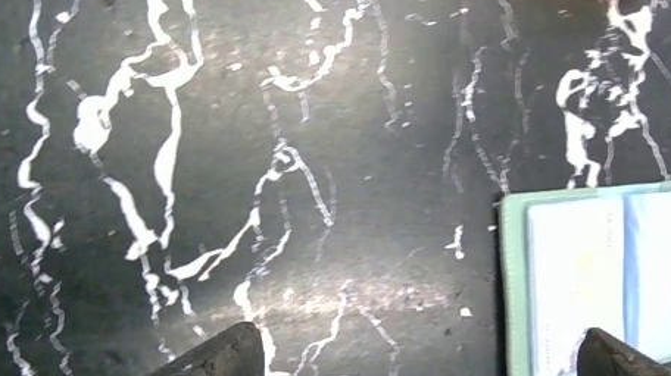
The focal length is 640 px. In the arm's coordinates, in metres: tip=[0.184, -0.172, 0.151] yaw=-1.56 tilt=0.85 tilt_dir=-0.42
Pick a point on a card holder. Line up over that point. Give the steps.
Card holder: pixel (624, 262)
Spot straight below the gripper: (284, 270)
Gap right in the picture ≈ 0.179 m
Gap up in the picture ≈ -0.005 m
Picture right, in the arm's axes = (cos(yaw), sin(yaw)) = (cos(-1.56), sin(-1.56)) = (0.011, -1.000)
Picture up, in the arm's axes = (-sin(yaw), cos(yaw)) = (1.000, 0.011)
Move = gap right · picture right + gap up · picture up = 0.179 · (0.011, -1.000) + (-0.005) · (1.000, 0.011) = (-0.003, -0.179) m
Goal = tip + move = (0.184, -0.172) + (-0.003, -0.179) = (0.181, -0.351) m
Distance to move = √((-0.003)² + (-0.179)²) = 0.179 m
Lined up already (within 0.02 m)? 0.179 ≥ 0.02, so no
